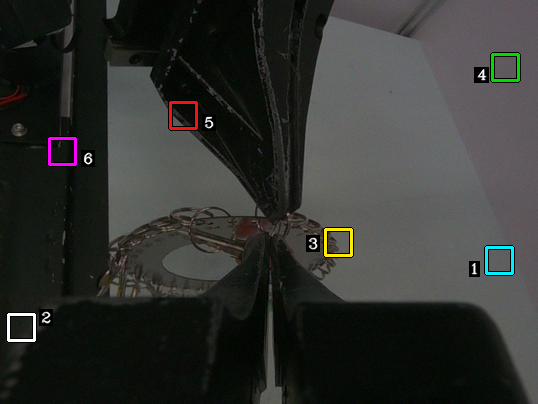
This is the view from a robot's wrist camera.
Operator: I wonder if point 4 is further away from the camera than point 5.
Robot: yes
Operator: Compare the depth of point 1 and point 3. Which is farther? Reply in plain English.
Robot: Checking point 1 against point 3, the farther from the camera turns out to be point 1.
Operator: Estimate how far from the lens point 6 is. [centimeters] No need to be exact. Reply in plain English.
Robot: Seen from the camera, point 6 lies at a depth of 37 centimeters.
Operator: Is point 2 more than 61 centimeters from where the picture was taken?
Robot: no
